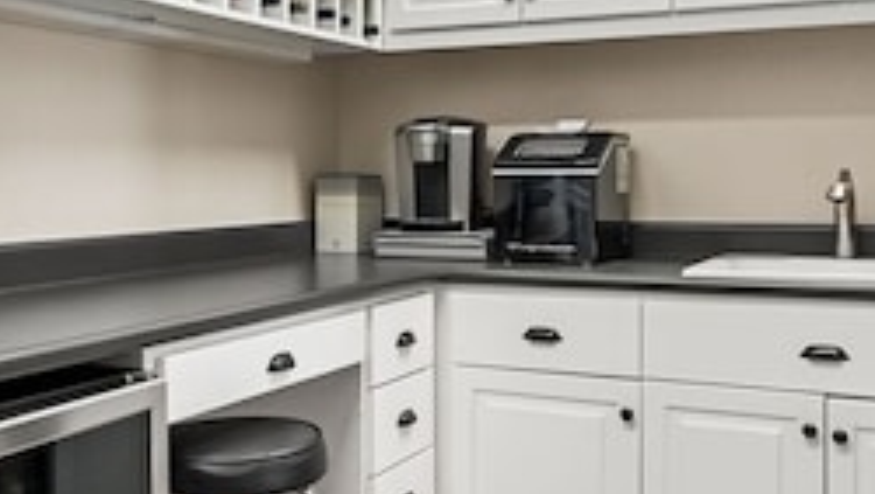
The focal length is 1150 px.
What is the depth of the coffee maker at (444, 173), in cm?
312.3
